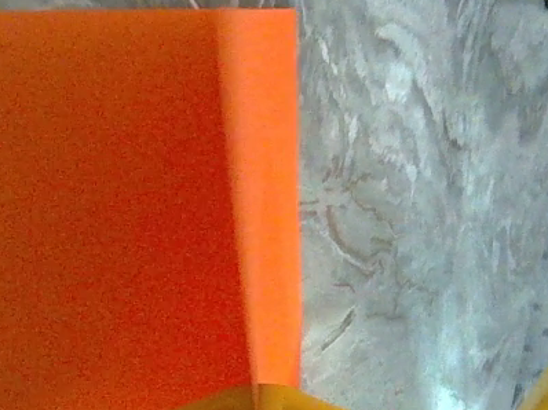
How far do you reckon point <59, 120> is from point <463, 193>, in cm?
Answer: 25.6 centimetres.
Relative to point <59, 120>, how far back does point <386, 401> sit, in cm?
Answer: 17.7 centimetres.
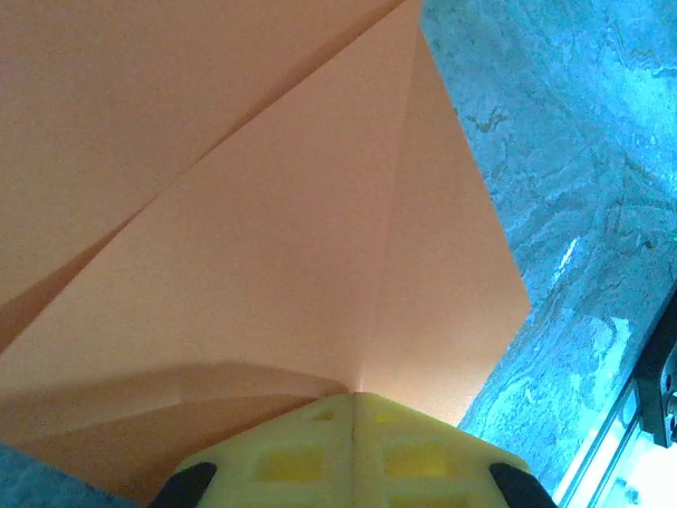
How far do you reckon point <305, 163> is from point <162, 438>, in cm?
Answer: 5.1 centimetres.
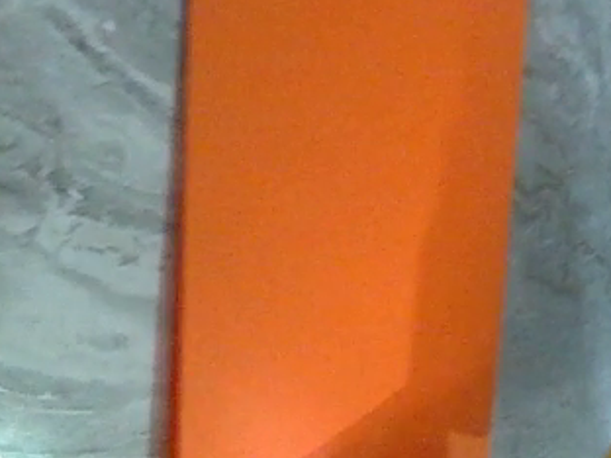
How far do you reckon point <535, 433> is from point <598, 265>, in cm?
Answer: 6.2 centimetres.
